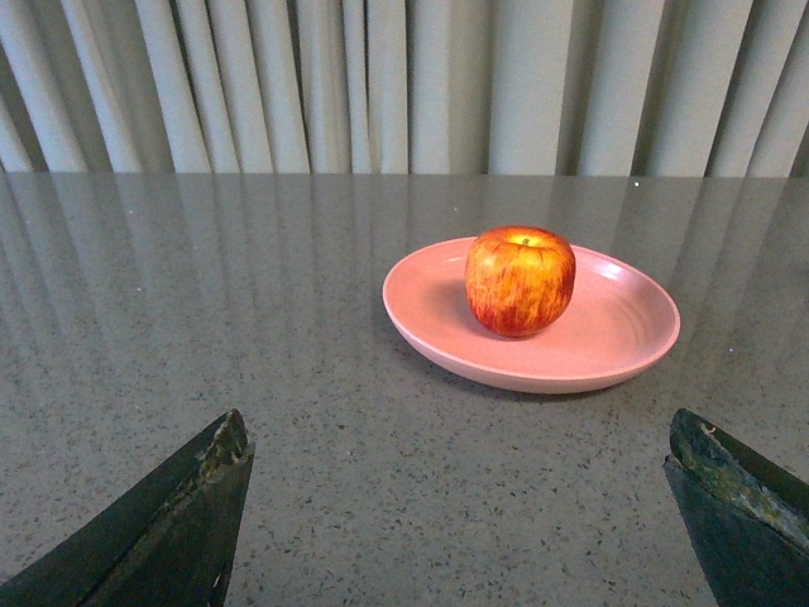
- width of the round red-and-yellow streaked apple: 66 millimeters.
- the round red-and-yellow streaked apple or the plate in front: The round red-and-yellow streaked apple.
